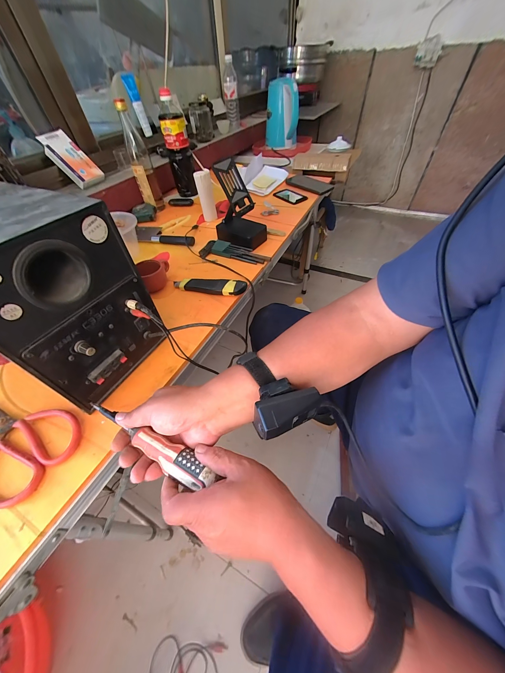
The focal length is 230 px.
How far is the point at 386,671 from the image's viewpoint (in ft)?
0.532

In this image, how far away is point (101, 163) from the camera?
71.5 centimetres

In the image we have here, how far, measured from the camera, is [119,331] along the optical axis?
1.032 ft

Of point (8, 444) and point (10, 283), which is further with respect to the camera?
point (8, 444)

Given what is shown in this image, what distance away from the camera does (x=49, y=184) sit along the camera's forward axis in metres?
0.657

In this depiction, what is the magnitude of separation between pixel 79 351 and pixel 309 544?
1.002 ft

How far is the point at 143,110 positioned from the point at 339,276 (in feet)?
3.598

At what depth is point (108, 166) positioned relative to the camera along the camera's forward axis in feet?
2.397

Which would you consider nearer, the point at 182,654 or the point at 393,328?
the point at 393,328

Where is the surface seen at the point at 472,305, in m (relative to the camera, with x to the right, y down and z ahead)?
(0.172, -0.024, 0.181)

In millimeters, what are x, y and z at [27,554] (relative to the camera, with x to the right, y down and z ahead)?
(-226, 220, 232)

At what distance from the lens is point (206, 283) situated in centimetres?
49.3

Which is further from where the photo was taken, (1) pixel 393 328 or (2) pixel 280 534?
(1) pixel 393 328

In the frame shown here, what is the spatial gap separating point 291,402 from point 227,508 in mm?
110

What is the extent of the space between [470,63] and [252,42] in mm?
1126

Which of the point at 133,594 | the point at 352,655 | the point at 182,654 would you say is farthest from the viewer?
the point at 133,594

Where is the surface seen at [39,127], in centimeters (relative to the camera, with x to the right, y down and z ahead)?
(-68.9, -67.5, 74.7)

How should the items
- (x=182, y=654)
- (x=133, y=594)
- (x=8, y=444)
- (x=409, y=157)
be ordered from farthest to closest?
(x=409, y=157), (x=133, y=594), (x=182, y=654), (x=8, y=444)

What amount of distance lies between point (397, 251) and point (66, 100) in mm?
1549

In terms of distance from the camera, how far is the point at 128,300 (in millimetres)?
310

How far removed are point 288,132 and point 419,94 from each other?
0.649 metres

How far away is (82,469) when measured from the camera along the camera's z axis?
27.8 centimetres

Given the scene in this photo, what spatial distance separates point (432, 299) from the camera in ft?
0.629
